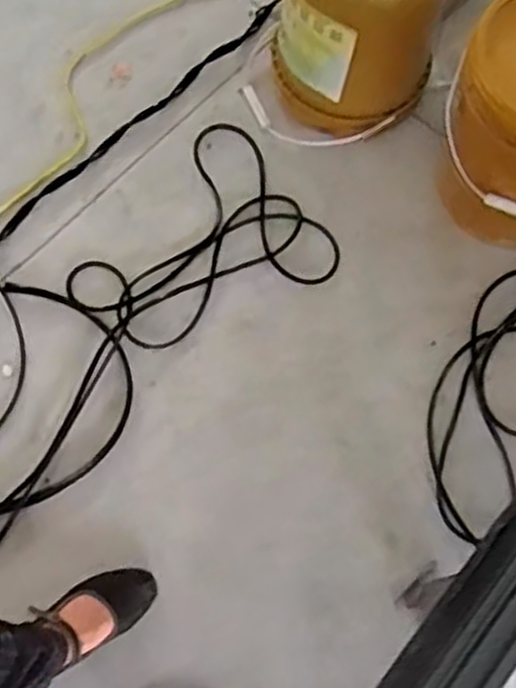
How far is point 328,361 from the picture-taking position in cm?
136.5

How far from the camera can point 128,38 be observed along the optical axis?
1.575 meters

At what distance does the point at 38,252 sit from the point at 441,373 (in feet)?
2.465

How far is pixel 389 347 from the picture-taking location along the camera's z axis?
137.1 centimetres

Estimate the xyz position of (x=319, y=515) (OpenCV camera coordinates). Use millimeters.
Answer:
(101, 279, 1292)

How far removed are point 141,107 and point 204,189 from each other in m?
0.229

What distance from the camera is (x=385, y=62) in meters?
1.336

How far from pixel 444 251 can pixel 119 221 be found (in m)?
0.602

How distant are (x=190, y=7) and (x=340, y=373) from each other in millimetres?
835

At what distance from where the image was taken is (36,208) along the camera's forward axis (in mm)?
1442

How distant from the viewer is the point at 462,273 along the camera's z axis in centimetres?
141.0

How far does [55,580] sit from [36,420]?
0.261 m

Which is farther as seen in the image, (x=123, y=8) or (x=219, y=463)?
(x=123, y=8)

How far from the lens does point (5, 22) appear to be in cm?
152.3

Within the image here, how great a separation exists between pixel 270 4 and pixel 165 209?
1.678 feet

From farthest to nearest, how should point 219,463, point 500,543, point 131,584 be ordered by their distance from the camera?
1. point 219,463
2. point 131,584
3. point 500,543

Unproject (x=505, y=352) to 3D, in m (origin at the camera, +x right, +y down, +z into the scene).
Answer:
(0.429, 0.013, 1.364)

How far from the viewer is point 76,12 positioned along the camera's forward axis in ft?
5.079

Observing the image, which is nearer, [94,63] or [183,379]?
[183,379]

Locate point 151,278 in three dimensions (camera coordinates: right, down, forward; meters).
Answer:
(-0.190, -0.117, 1.394)

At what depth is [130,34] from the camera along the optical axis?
1.576 meters

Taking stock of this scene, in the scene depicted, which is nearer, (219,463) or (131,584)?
(131,584)

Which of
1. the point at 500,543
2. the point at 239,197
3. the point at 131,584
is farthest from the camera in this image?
the point at 239,197
